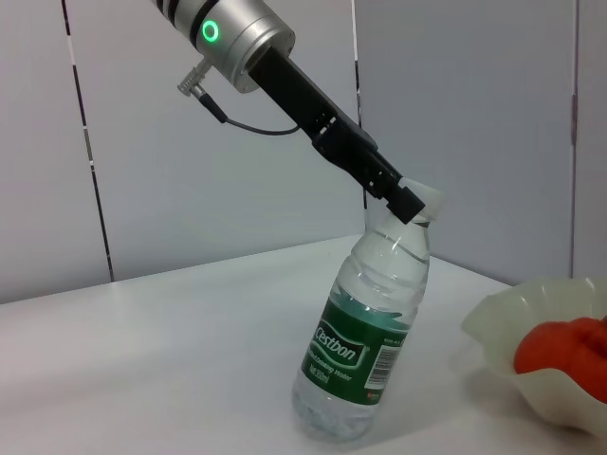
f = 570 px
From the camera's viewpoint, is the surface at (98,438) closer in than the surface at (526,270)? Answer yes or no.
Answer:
Yes.
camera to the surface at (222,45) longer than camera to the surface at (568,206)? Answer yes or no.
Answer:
No.
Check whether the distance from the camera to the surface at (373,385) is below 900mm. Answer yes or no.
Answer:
Yes.
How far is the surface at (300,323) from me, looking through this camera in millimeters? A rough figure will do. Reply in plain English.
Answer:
608mm from the camera.
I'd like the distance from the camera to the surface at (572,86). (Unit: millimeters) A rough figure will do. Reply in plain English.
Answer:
Looks like 540mm.
